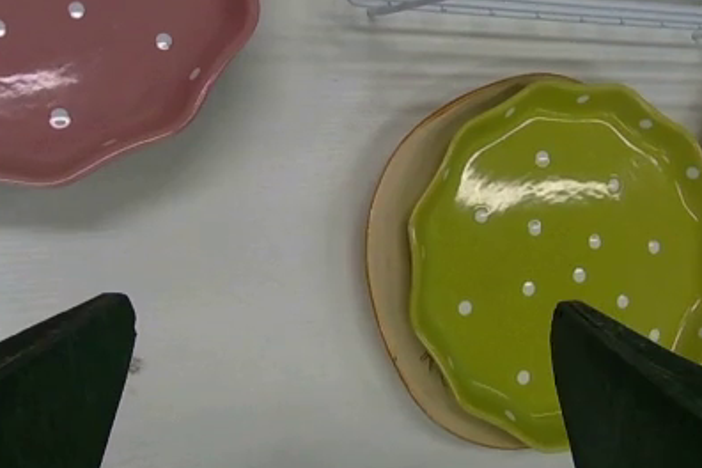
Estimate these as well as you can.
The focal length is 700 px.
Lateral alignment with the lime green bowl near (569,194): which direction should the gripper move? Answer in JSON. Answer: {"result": "right"}
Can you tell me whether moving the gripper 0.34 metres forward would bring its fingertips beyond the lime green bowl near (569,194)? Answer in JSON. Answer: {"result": true}
